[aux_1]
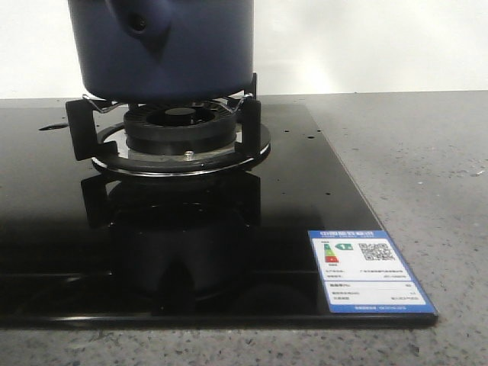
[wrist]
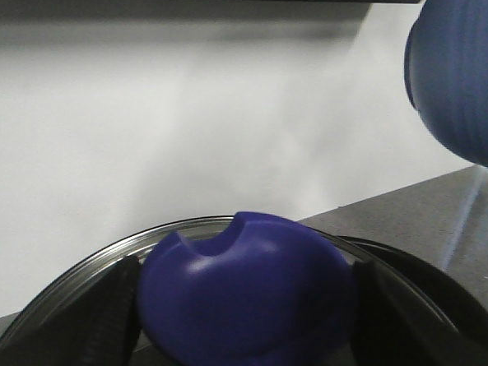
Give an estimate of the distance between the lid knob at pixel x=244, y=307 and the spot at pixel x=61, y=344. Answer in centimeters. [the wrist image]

5.7 cm

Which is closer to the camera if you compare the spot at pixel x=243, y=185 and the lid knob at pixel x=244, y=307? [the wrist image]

the lid knob at pixel x=244, y=307

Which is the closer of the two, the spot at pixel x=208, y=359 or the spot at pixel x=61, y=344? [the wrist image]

the spot at pixel x=61, y=344

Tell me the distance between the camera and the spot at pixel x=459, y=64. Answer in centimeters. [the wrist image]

20.9 cm

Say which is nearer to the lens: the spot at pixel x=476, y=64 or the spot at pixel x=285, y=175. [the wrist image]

the spot at pixel x=476, y=64

